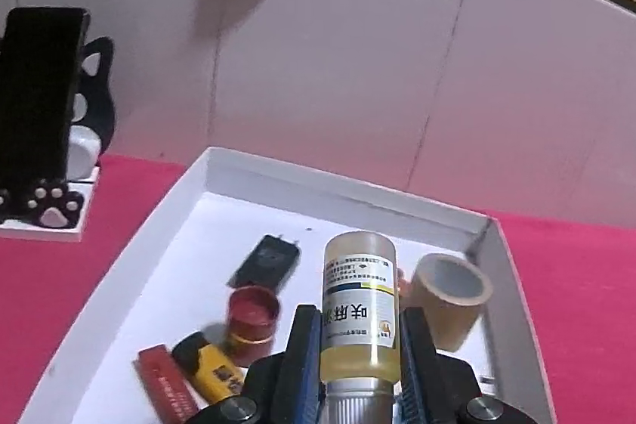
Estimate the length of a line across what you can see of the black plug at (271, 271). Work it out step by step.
Physical span: about 3.1 cm
Opposite edges: (248, 255), (286, 282)
Span in pixels = sqrt((286 - 248)^2 + (282 - 255)^2) = 47 px
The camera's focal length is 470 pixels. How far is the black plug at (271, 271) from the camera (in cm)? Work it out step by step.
Distance = focal length * physical span / span in pixels = 470 * 3.1 / 47 = 31.0 cm
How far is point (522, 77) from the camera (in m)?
0.388
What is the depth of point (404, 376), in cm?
10.3
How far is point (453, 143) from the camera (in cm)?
42.3
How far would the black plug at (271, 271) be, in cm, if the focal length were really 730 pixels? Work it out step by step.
Distance = focal length * physical span / span in pixels = 730 * 3.1 / 47 = 48.1 cm
